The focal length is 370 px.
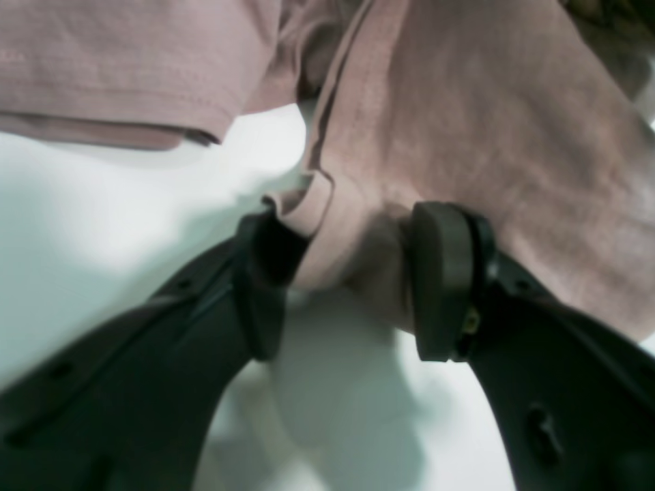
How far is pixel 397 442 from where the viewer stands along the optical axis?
0.108 meters

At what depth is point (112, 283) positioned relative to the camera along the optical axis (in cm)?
10.2

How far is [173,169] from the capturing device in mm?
114

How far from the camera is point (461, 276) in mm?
78

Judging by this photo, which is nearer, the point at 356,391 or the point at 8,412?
the point at 8,412

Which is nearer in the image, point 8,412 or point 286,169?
point 8,412

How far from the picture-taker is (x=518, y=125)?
0.346 ft

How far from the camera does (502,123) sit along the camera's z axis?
106 mm

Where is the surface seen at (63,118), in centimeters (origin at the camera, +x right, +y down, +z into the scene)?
(-7.3, -3.5, 10.9)

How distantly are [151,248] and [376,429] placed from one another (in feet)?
0.270

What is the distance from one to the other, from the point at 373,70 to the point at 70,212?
0.094 metres

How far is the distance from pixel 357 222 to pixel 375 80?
0.047 meters

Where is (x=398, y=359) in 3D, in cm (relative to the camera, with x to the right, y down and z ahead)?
(2.3, 3.6, 11.6)

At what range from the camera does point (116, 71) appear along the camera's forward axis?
0.343 feet

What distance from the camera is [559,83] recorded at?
0.348 feet

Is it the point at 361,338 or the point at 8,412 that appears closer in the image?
the point at 8,412

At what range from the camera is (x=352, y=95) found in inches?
4.45

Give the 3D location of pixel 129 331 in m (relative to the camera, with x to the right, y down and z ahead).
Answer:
(-0.033, 0.015, 0.065)

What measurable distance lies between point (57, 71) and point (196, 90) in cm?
3.5

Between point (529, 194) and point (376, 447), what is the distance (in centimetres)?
8.7

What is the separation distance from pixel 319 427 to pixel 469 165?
0.292 ft
